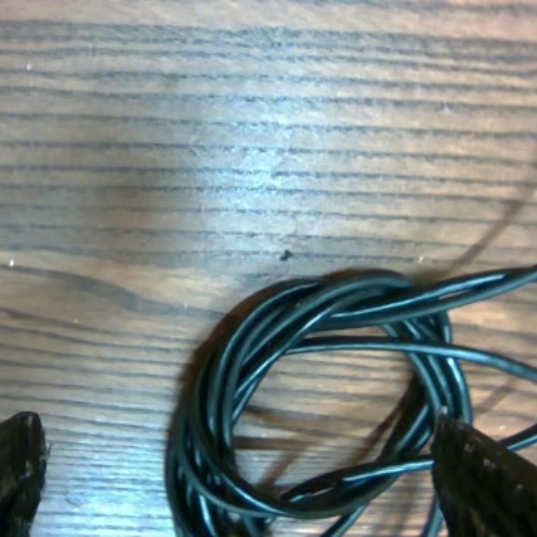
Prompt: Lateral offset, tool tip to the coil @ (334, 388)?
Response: 3.2 cm right.

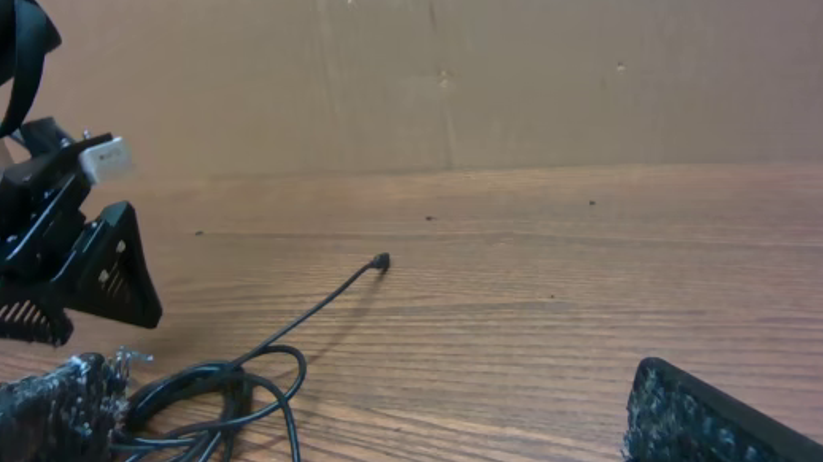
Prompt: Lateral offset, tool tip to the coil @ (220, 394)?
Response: 11.6 cm left.

